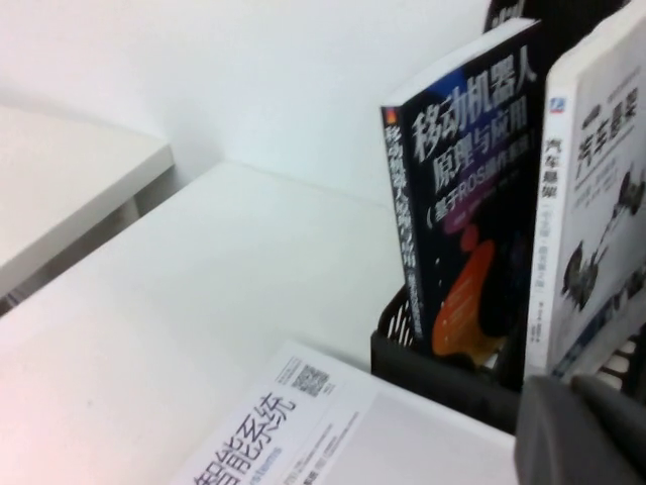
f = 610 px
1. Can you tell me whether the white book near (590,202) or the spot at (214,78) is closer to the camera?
the white book near (590,202)
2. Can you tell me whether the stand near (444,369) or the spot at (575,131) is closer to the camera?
the spot at (575,131)
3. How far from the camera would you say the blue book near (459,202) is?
approximately 39.8 cm
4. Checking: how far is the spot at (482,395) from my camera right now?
approximately 38.9 cm
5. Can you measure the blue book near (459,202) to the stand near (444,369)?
approximately 10.8 cm
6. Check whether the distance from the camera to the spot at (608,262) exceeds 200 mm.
yes
